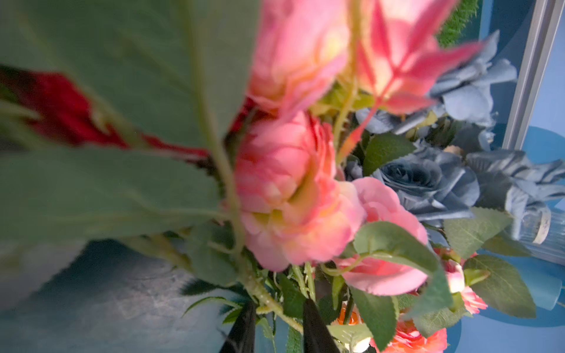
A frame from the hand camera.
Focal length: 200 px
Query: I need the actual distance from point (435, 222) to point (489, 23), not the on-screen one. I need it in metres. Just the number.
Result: 0.458
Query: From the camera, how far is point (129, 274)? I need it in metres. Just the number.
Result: 0.093
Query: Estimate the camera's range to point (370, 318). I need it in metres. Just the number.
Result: 0.098
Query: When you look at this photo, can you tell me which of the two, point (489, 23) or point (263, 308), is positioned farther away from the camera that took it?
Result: point (489, 23)
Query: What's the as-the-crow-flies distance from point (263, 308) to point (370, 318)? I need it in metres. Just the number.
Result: 0.056
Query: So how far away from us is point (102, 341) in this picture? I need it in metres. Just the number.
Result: 0.095
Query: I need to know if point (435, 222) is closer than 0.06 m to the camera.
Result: Nope.
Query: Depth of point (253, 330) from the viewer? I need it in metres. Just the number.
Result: 0.074
